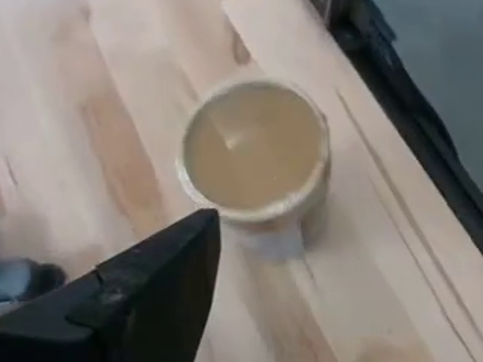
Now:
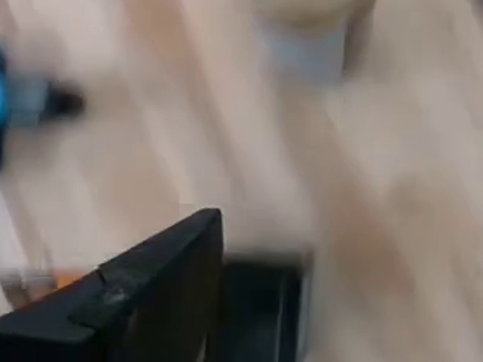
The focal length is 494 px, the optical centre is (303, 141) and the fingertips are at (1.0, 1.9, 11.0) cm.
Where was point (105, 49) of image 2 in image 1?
[87, 235]
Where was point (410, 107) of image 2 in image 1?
[370, 272]
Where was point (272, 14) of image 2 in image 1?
[241, 222]
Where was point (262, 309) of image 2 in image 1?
out of view
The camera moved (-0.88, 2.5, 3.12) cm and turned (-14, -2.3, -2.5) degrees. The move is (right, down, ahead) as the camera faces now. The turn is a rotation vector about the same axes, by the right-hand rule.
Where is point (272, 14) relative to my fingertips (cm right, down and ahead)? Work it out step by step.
Same point in image 1: (241, 222)
Lens distortion: small
With the camera's turn undone = (241, 222) rotated by (14, 2.3, 2.5) degrees = (261, 98)
Disparity in y = 98 − 14 = 84 px
Pixels from centre = 98 − 141 = -43 px
Depth = (focal length × move down − pixels from centre × move ahead) ÷ disparity = (494 × 2.5 − (-43) × 3.12) ÷ 84 = (1235 − (-134.16)) ÷ 84 = 1369.16 ÷ 84 = 16.3 cm
Right of the camera = (x − centre x) × depth ÷ focal length = (272 − 303) × 16.3 ÷ 494 = -1.0 cm
Down from the camera = (y − centre y) × depth ÷ focal length = (14 − 141) × 16.3 ÷ 494 = -4.2 cm
Offset = (right, down, depth) − fingertips = (-1.0, -4.2, 16.3) − (1.0, 1.9, 11.0) = (-2.0, -6.1, 5.3) cm
Between the fingers? no
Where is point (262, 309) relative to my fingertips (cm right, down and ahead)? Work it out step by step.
Same point in image 1: out of view, so can't triangulate
Estimated depth ≈ 16.6 cm
Right of the camera = (x − centre x) × depth ÷ focal length = (262 − 303) × 16.6 ÷ 494 = -1.4 cm
Down from the camera = (y − centre y) × depth ÷ focal length = (309 − 141) × 16.6 ÷ 494 = 5.6 cm
Offset = (right, down, depth) − fingertips = (-1.4, 5.6, 16.6) − (1.0, 1.9, 11.0) = (-2.4, 3.7, 5.6) cm
Between the fingers? no
